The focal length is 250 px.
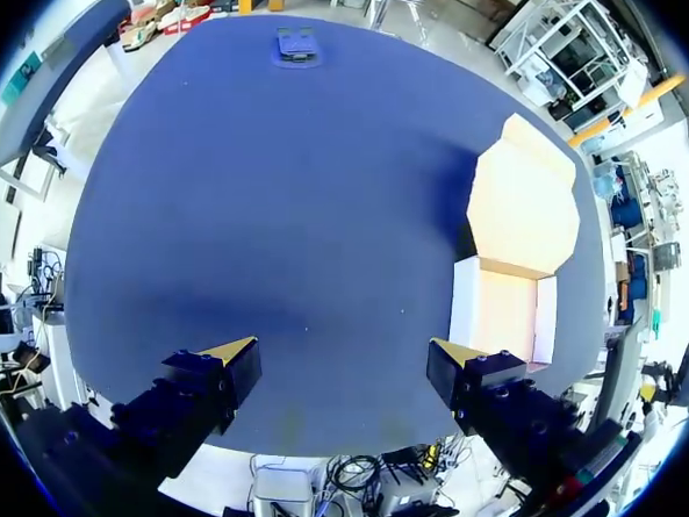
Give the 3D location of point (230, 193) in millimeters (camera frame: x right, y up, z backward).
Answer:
(-120, 68, -234)

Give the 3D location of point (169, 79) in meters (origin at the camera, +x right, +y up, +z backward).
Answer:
(-0.274, 0.277, -0.228)

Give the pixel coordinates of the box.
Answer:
(508, 314)

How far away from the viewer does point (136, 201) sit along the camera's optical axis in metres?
0.20

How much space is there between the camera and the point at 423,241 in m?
0.27

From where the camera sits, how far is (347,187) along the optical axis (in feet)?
0.86

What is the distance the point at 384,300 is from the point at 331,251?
75mm

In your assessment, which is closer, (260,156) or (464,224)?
(260,156)

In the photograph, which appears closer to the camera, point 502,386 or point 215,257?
point 502,386

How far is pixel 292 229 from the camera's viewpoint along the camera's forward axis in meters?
0.24

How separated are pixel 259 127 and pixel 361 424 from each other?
36.3 cm

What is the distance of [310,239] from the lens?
0.25m

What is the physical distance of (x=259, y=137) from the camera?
0.25 m

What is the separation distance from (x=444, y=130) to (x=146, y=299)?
447 mm

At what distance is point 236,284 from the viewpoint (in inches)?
8.78

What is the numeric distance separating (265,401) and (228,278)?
13.2 cm

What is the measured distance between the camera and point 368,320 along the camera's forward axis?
0.25 m
